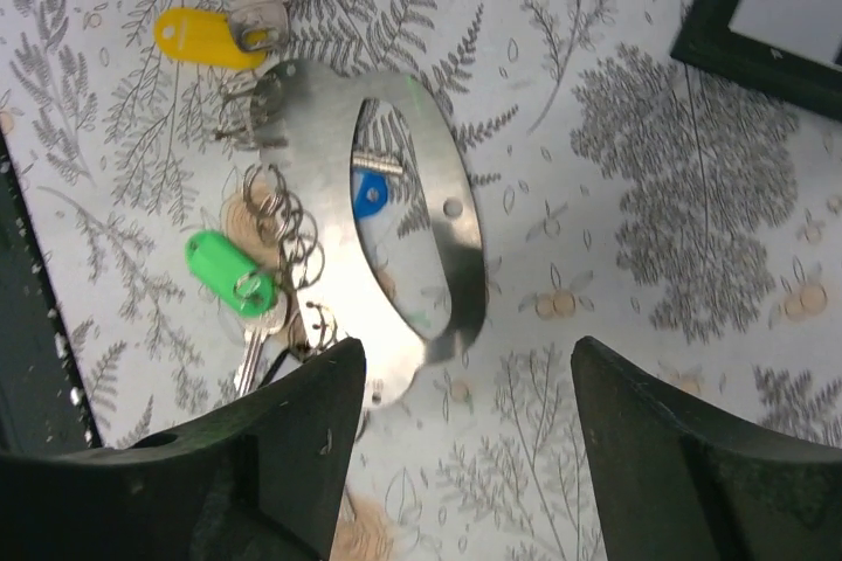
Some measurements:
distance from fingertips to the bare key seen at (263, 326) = 12 centimetres
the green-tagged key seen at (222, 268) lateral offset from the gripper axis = Left: 11 centimetres
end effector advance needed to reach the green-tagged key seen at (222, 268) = 7 centimetres
